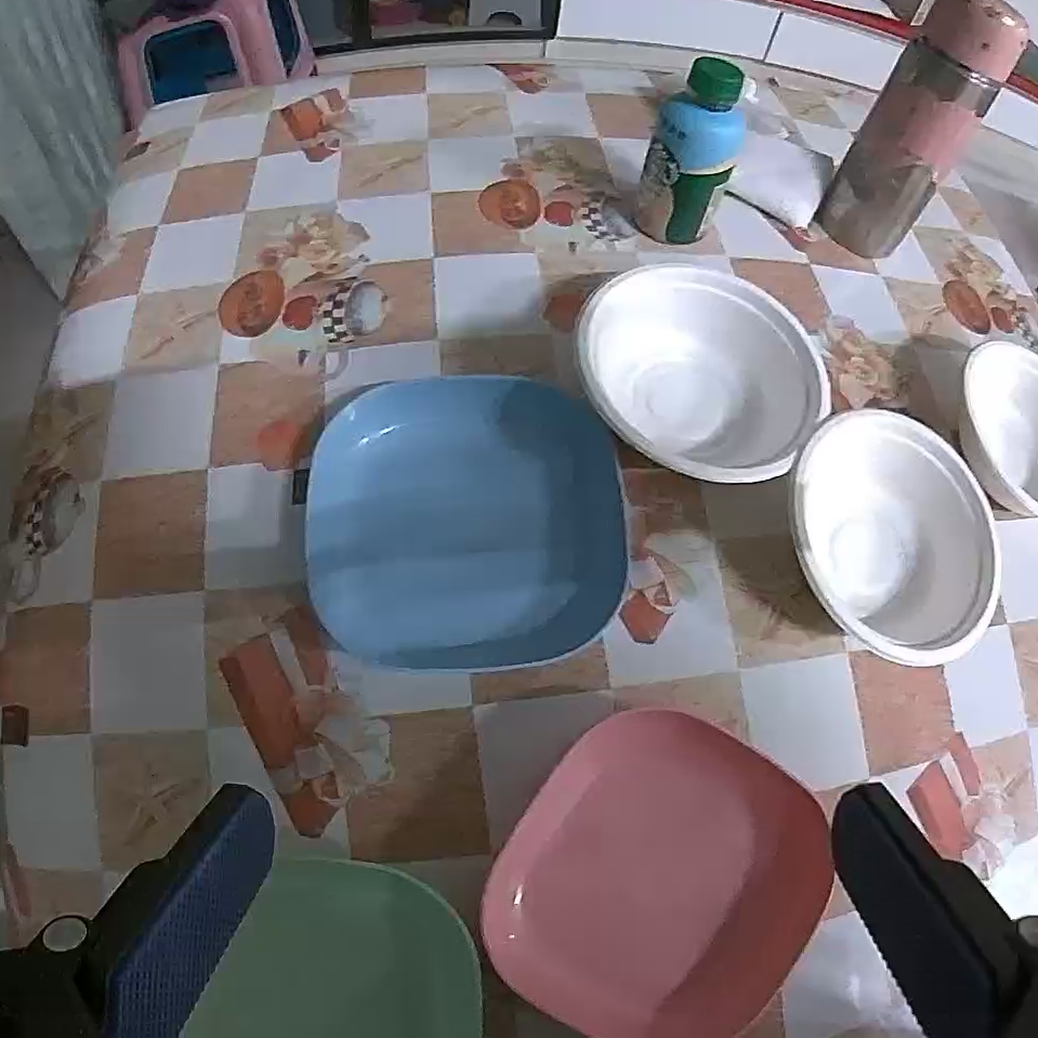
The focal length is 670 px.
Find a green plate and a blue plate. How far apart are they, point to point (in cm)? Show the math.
Green plate: pixel (334, 1033), depth ≈ 23.1 cm
Blue plate: pixel (467, 520), depth ≈ 30.5 cm
Gap across the image ≈ 22.9 cm
Depth gap = 30.5 − 23.1 = 7.4 cm
Straight-line distance = √(gap across the image² + depth gap²) = √(22.9² + 7.4²) = 24.1 cm
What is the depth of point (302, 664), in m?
0.281
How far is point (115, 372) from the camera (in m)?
0.302
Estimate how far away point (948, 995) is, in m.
0.063
